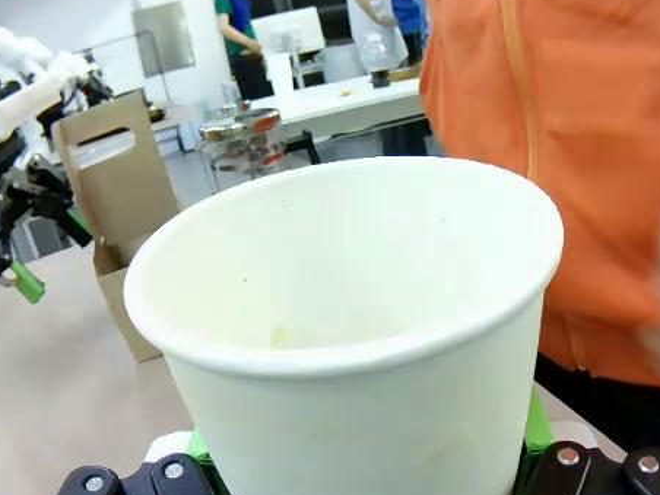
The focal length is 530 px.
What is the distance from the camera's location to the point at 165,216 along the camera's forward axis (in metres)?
0.523

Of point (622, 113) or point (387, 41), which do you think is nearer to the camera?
point (622, 113)

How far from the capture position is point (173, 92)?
19.510ft

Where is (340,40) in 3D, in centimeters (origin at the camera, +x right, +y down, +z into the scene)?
(13.0, -259.7, 631.6)

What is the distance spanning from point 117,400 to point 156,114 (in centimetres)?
176.8

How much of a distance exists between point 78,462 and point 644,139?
0.427 m

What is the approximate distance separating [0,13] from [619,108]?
6564 millimetres

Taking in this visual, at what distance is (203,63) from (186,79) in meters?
0.286

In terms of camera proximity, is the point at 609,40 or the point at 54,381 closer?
the point at 609,40

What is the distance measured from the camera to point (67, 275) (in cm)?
70.5

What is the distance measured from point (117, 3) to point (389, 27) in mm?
4044

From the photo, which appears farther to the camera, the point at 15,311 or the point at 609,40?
the point at 15,311

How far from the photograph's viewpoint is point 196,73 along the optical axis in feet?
19.593

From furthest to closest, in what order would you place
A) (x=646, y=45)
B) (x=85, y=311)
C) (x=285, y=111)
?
(x=285, y=111)
(x=85, y=311)
(x=646, y=45)

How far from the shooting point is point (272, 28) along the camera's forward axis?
4.654 meters

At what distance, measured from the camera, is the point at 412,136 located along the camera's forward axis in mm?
3176

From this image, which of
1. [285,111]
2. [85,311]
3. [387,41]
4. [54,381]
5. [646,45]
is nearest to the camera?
[646,45]

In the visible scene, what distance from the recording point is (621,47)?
0.740 ft

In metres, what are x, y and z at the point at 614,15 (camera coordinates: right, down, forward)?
(0.143, -0.118, 0.223)

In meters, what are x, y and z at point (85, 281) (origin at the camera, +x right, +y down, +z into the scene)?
(-0.333, 0.046, 0.670)

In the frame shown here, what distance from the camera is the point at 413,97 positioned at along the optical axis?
1627 mm

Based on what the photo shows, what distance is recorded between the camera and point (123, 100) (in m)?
0.469

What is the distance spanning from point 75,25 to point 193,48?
57.48 inches
